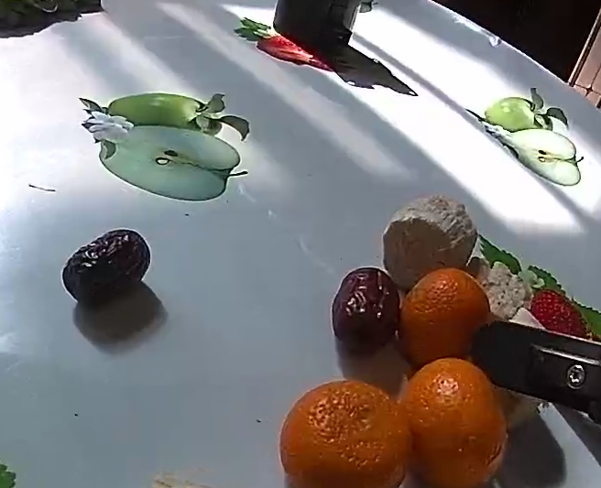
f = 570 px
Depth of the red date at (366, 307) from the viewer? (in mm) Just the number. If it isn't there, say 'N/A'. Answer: 166
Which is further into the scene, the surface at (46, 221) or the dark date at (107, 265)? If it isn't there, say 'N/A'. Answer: surface at (46, 221)
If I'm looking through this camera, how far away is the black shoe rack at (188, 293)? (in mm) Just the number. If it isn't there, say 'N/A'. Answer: N/A
